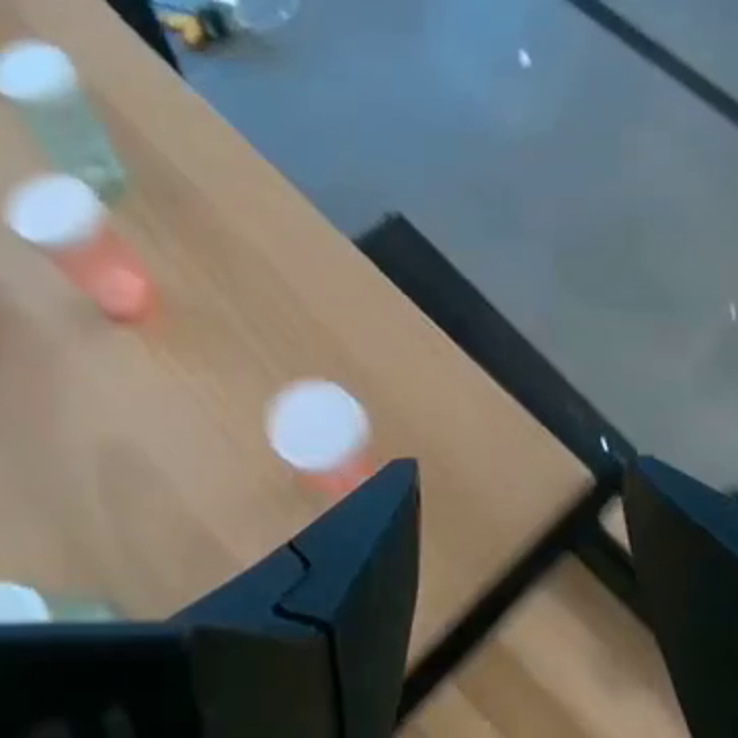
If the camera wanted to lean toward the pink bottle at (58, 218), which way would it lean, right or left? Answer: left
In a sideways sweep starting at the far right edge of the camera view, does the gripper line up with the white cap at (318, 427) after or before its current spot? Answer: after
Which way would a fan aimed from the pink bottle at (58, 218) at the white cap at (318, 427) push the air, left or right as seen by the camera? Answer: right
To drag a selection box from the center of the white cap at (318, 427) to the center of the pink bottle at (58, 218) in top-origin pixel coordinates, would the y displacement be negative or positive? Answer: negative
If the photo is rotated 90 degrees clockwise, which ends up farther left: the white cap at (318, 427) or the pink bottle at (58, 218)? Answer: the white cap
